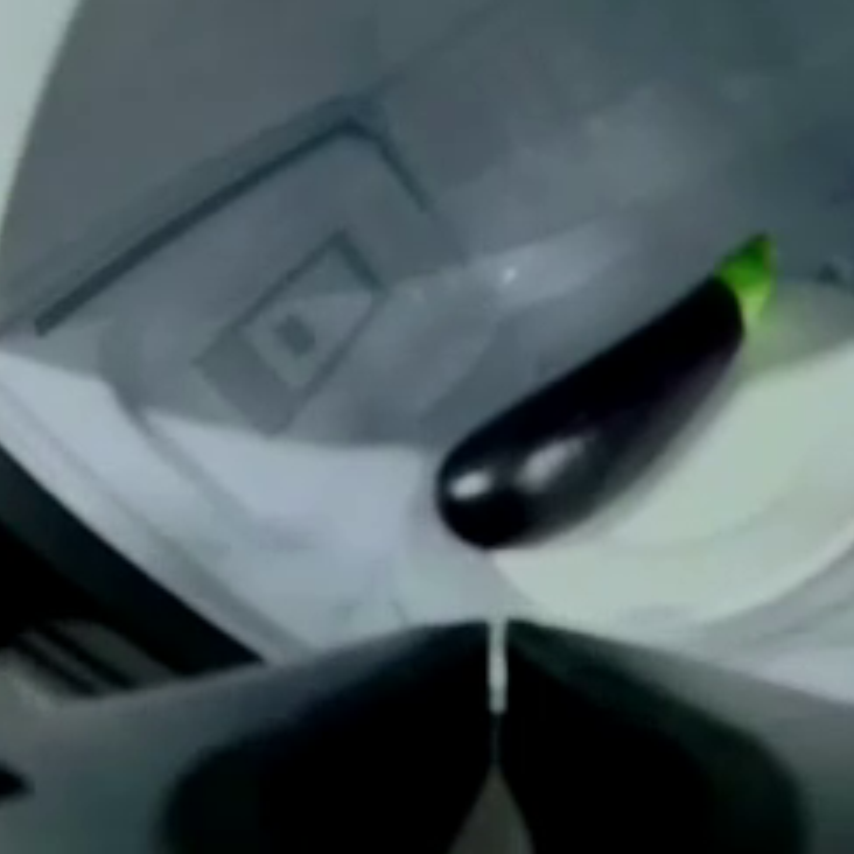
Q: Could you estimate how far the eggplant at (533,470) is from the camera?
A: ~15.0 cm
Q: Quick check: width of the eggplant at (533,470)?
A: ~3.7 cm
